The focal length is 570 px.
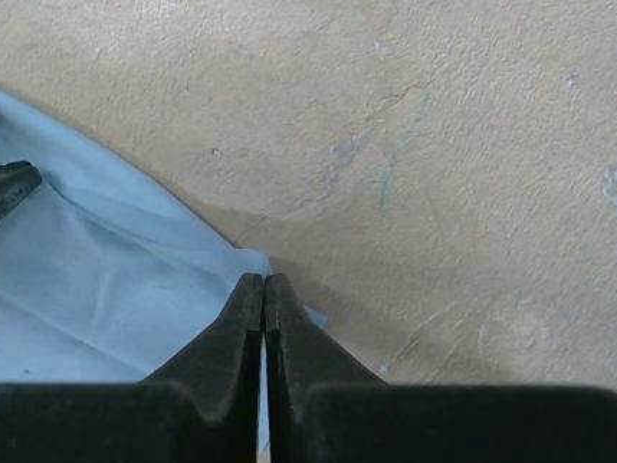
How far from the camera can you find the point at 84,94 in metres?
0.162

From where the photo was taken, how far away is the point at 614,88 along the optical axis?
0.455 feet

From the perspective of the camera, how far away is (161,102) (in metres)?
0.158

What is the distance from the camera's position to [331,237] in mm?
161

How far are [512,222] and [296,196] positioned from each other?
5.8 centimetres

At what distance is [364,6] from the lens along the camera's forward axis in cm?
14.3

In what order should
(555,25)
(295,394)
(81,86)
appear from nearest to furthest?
1. (295,394)
2. (555,25)
3. (81,86)

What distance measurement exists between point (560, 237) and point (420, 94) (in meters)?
0.052

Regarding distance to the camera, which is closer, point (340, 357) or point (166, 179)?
point (340, 357)

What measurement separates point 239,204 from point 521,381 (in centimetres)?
9.4

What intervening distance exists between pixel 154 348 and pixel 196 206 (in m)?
0.050

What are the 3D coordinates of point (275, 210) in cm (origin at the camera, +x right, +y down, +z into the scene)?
(-1.0, -0.6, 16.1)

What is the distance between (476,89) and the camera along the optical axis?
14.4 centimetres

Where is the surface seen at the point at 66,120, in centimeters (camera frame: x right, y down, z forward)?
(-7.3, -3.4, 16.6)

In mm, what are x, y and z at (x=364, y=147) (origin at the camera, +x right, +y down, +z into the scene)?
(15, -23, 152)

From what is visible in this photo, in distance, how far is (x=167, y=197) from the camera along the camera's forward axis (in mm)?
165

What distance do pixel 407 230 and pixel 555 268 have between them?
3.9cm

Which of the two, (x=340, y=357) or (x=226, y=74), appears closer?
(x=340, y=357)

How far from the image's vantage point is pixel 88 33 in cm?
15.6

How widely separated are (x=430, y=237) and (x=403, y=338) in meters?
0.031

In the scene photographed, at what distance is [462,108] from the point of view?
0.146 m

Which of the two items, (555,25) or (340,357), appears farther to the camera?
(555,25)

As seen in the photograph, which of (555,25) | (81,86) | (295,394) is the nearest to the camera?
(295,394)
